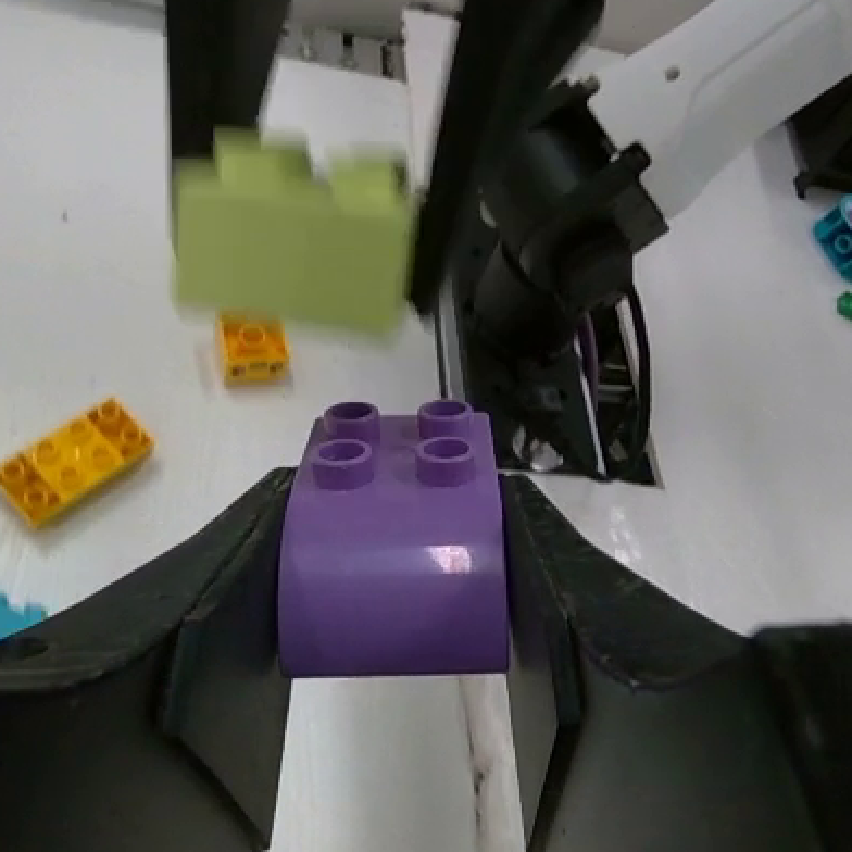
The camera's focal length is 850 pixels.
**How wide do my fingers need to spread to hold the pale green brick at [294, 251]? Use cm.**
The pale green brick at [294, 251]: about 3.3 centimetres.

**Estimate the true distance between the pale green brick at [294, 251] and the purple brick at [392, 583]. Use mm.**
Straight line: 47 millimetres.

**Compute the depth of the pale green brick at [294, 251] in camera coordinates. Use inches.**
Roughly 4.6 inches.

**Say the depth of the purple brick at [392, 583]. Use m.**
Its depth is about 0.115 metres.

